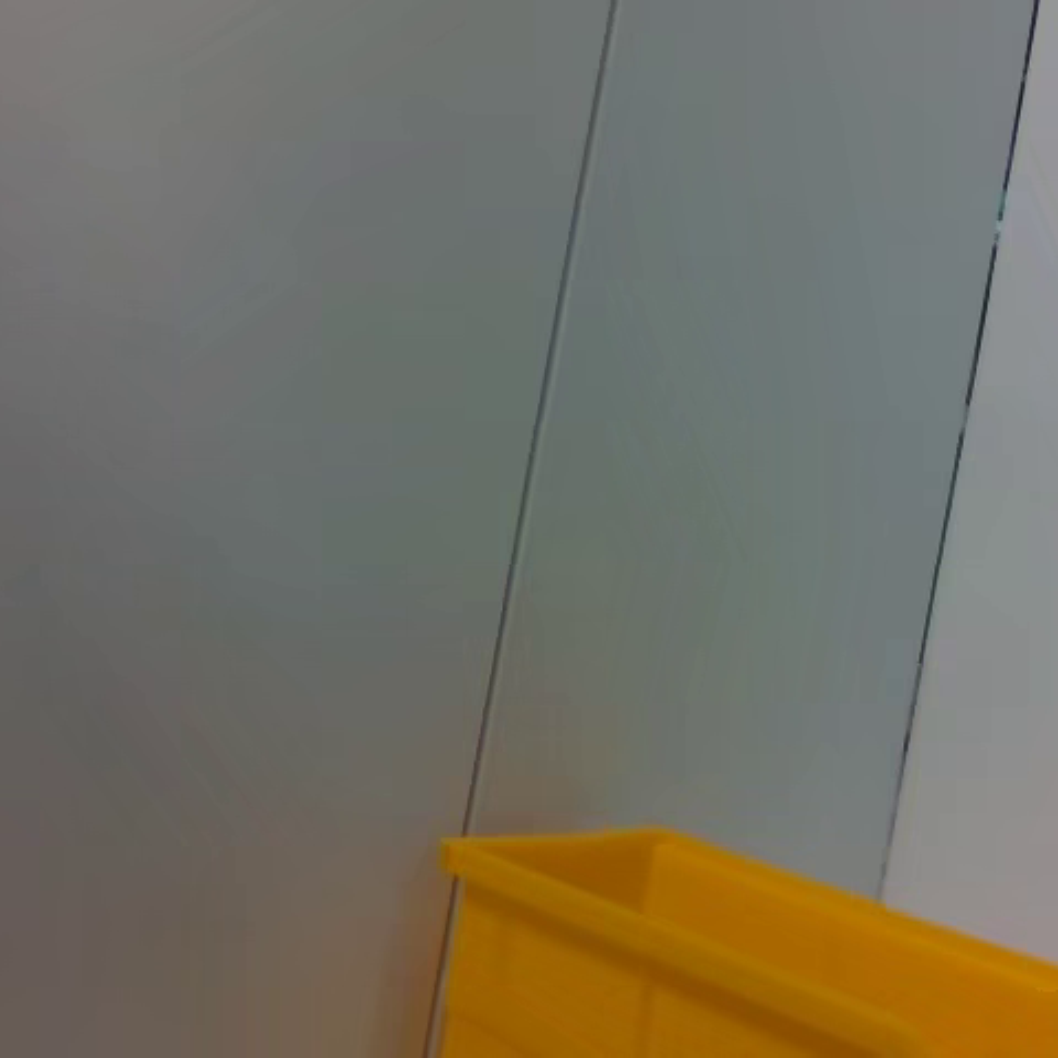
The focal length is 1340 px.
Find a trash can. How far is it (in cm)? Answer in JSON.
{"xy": [627, 942], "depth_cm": 43.4}
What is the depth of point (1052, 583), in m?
0.78
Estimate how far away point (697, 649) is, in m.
0.64
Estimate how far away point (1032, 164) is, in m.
0.82
